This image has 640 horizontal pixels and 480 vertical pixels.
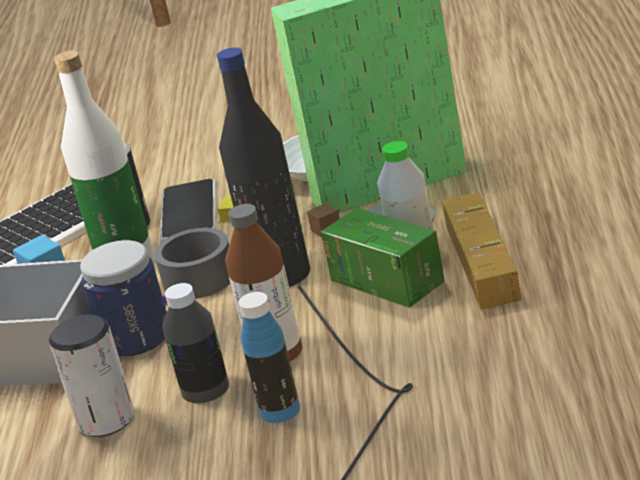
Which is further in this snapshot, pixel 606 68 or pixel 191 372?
pixel 606 68

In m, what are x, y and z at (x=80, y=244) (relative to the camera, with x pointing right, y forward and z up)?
(-0.326, 2.038, -0.006)

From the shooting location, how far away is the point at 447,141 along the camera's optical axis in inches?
77.97

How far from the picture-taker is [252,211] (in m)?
1.620

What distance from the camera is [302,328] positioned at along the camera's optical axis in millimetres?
1747

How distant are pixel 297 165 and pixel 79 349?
61.8 cm

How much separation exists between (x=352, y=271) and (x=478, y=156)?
1.139 ft

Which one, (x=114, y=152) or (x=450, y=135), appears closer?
(x=114, y=152)

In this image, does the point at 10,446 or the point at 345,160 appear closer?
the point at 10,446

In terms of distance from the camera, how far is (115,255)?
174.5 cm

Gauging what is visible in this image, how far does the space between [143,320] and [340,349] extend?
0.774ft

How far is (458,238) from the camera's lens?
70.12 inches

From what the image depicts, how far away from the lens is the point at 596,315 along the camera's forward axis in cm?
165.7

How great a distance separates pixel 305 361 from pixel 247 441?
0.147m

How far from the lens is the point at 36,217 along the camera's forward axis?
209.6cm

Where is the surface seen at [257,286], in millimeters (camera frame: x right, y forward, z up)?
(-68, 1637, -51)

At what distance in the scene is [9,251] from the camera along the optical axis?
6.631 ft
